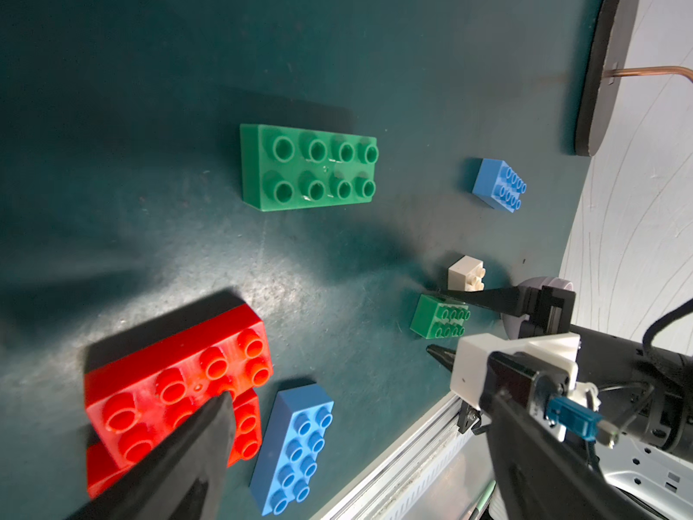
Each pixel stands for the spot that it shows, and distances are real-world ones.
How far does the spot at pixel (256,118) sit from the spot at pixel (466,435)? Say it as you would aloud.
twenty inches

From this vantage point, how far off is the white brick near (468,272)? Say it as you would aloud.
ten inches

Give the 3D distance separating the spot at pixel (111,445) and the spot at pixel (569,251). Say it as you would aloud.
thirty inches

